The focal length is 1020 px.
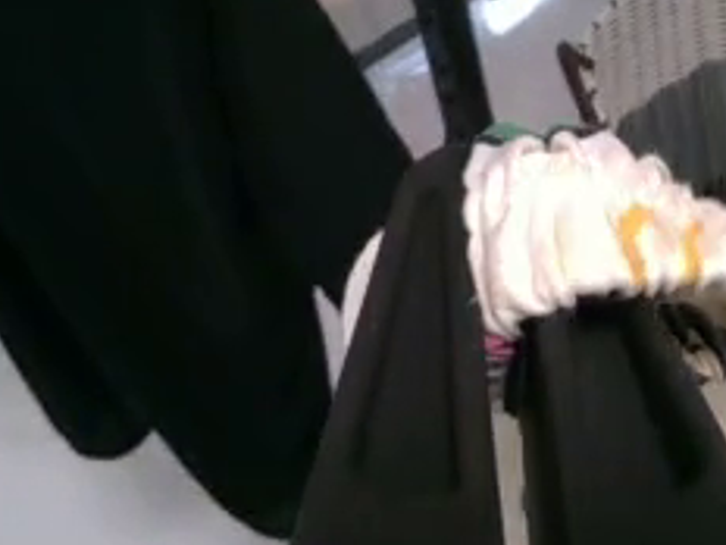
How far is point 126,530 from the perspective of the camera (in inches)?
48.72

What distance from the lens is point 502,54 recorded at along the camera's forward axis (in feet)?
5.282

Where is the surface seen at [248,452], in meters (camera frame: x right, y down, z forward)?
(-0.079, 0.124, 0.725)

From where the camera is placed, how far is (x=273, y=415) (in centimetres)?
70.2

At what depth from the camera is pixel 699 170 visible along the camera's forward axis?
1.139 metres

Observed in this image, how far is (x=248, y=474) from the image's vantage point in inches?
29.35

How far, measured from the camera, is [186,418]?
2.277 feet

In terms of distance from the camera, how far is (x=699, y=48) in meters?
1.050

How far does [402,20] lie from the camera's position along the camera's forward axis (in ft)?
5.510

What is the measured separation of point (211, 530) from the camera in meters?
1.211
